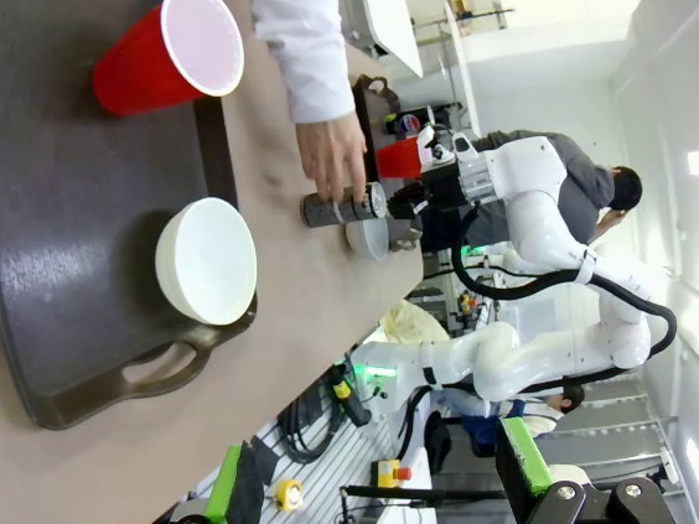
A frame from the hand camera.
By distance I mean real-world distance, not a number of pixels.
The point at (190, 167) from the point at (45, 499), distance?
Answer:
34.0cm
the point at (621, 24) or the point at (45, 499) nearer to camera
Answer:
the point at (45, 499)
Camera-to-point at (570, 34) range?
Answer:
348.6cm
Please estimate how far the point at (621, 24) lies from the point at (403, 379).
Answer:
411.2cm
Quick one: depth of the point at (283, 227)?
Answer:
60.5cm
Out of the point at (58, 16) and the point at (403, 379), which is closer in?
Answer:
the point at (58, 16)
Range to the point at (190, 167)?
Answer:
43.8cm
